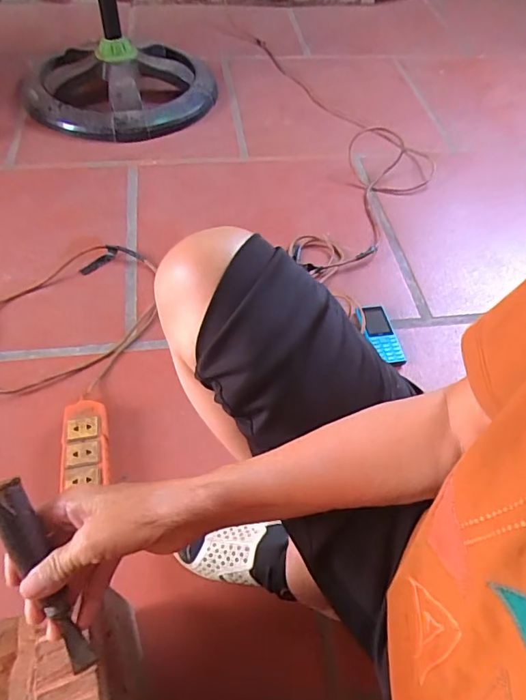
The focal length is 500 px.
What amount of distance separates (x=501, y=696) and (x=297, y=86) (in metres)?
1.469

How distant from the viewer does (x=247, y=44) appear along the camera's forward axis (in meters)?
1.541

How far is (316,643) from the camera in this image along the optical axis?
22.35 inches

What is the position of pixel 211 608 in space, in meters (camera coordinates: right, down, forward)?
(-0.061, 0.304, 0.587)

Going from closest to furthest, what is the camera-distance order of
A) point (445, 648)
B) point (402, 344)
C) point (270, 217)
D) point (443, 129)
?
point (445, 648)
point (402, 344)
point (270, 217)
point (443, 129)

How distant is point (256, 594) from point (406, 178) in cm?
93.9

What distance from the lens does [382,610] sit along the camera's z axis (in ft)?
1.353

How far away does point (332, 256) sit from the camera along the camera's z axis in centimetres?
96.9

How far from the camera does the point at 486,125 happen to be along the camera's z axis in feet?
4.341

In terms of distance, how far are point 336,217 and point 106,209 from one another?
0.478m

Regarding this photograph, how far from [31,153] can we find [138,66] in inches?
14.99

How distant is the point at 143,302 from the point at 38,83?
2.522 feet

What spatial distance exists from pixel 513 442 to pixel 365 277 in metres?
0.719

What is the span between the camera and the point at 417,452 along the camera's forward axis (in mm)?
365

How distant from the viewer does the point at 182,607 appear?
0.587 m

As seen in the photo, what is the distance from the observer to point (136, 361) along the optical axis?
799mm

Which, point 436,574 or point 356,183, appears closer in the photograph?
point 436,574

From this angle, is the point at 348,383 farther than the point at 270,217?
No

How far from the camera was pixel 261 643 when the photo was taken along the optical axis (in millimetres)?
571

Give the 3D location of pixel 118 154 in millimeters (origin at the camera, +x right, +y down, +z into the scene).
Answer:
(-335, -454, 1161)

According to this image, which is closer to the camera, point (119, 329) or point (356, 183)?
point (119, 329)

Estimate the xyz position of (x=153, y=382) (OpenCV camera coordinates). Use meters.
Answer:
(-0.171, 0.051, 0.779)

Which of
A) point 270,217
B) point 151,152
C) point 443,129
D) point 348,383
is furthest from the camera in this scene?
point 443,129
